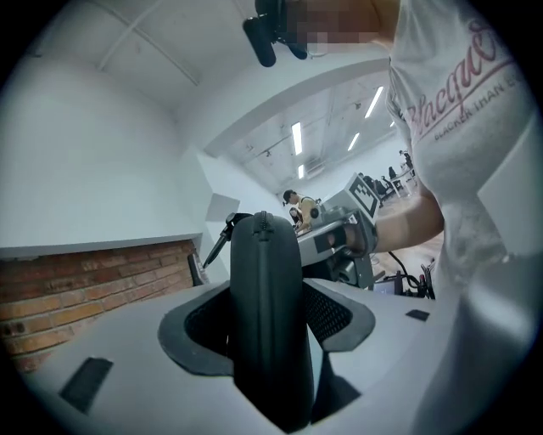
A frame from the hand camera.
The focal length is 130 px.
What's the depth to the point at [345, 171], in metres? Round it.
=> 4.1 meters
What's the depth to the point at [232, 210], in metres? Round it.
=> 1.2 meters
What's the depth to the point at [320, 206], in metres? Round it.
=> 0.2 meters
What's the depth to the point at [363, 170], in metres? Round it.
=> 3.8 meters
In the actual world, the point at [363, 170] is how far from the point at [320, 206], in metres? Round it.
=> 5.2 meters
